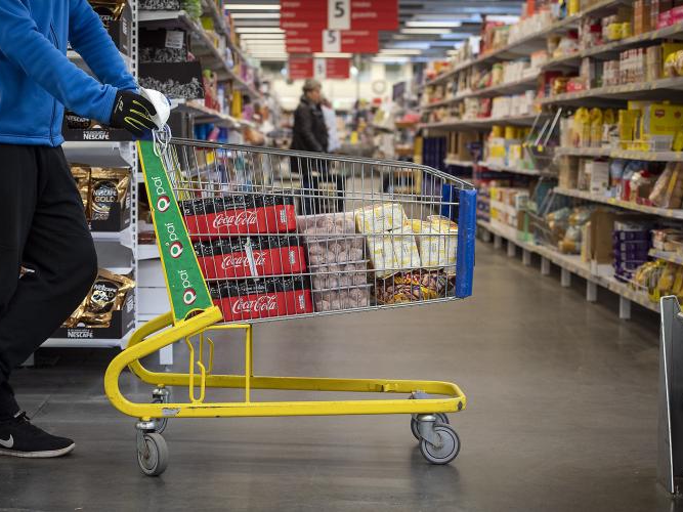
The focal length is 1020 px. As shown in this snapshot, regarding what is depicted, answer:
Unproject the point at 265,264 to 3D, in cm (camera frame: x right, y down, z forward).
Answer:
(-22, 3, 297)

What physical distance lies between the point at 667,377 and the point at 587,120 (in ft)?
14.3

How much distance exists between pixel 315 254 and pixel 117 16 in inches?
67.0

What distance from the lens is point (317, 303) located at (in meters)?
3.04

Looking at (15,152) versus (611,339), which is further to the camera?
(611,339)

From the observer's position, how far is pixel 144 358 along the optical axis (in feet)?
15.2

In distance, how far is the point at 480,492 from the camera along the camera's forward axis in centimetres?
281

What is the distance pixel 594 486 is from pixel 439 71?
13463 mm

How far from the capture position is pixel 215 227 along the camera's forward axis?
115 inches

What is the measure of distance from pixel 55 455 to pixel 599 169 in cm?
450

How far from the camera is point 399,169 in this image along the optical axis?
10.1ft

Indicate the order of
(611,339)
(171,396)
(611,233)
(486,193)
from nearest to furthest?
(171,396)
(611,339)
(611,233)
(486,193)

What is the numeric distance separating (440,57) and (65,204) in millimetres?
30169

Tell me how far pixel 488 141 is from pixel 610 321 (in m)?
5.43

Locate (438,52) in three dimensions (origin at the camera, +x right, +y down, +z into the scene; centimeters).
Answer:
(298, -624, 3123)

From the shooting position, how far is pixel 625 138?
606 centimetres

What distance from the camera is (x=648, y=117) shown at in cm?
556

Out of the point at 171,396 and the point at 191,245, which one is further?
the point at 171,396

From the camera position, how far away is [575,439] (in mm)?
3358

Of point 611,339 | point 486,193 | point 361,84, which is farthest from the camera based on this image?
point 361,84

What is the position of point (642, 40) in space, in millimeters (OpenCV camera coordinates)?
(1728, -1238, 5858)

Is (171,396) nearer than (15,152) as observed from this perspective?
No

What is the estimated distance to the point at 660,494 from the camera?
2.83m
